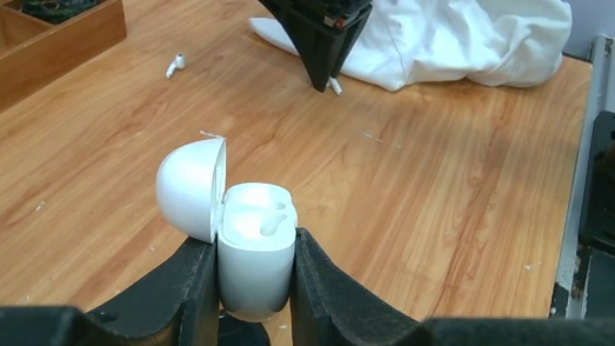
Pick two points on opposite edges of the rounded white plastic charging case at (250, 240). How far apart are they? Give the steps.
True size: about 4.9 cm
Endpoints: (187, 144), (287, 297)
Size in the image = sqrt((287 - 187)^2 + (297 - 144)^2) = 183 px
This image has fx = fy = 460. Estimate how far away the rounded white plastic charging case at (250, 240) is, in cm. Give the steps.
Distance = focal length * true size / size in the image = 460 * 4.9 / 183 = 12.3 cm
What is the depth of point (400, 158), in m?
0.41
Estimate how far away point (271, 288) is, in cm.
11.5
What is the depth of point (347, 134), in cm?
43.2
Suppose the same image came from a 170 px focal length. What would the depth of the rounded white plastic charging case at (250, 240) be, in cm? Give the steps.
Distance = focal length * true size / size in the image = 170 * 4.9 / 183 = 4.6 cm
